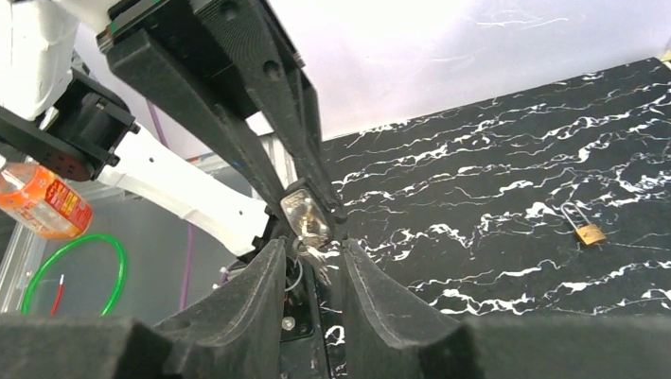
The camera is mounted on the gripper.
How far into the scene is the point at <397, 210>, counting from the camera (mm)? 678 mm
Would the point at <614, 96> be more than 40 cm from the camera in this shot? yes
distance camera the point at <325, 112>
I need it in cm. 80.2 cm
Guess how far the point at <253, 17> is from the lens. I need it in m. 0.169 m
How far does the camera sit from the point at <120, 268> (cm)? 68.6 cm
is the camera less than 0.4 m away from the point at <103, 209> no
